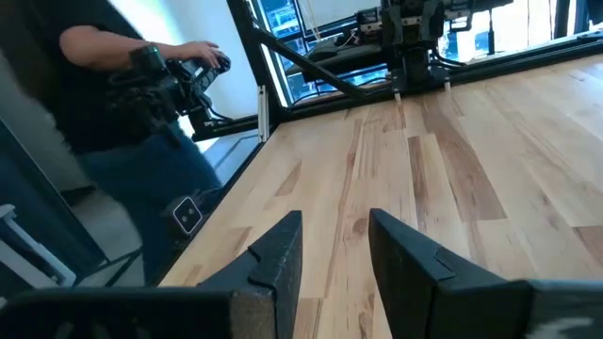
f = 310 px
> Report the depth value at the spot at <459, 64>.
70.9 cm.
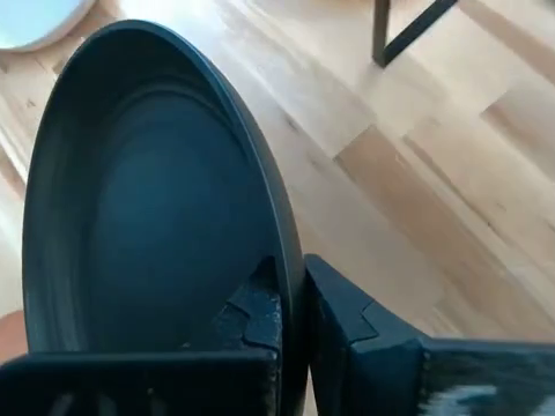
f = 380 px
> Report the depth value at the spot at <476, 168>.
25.7 cm.
